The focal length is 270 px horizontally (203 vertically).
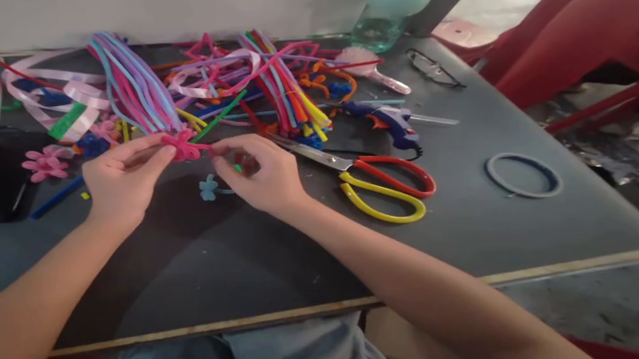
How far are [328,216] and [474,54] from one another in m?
1.345

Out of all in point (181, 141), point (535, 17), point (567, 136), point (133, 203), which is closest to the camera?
point (133, 203)

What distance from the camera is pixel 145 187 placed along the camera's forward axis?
0.720 feet

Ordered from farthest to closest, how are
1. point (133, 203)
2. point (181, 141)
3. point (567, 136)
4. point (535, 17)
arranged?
point (567, 136) → point (535, 17) → point (181, 141) → point (133, 203)

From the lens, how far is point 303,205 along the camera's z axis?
0.281 metres

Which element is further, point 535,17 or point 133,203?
point 535,17

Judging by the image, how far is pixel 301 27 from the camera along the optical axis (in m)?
0.561

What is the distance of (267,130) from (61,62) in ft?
1.557

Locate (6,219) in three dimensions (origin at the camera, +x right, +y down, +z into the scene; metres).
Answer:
(-0.337, 0.060, 0.211)

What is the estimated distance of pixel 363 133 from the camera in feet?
1.476

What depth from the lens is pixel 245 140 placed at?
27.0 cm

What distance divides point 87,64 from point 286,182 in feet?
1.696

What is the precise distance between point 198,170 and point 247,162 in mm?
65

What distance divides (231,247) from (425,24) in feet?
2.264

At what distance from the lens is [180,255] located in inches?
10.10

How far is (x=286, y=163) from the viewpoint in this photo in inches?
10.64

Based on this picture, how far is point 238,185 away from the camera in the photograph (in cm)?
26.4

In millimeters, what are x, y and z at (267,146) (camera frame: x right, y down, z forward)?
(-50, -43, 271)

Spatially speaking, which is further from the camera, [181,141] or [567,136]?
[567,136]

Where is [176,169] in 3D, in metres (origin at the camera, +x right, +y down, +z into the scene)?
(-0.174, -0.018, 0.312)

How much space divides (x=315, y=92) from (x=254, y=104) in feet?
0.394

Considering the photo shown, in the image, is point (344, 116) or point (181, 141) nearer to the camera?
point (181, 141)

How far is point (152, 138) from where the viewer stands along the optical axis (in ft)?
0.759
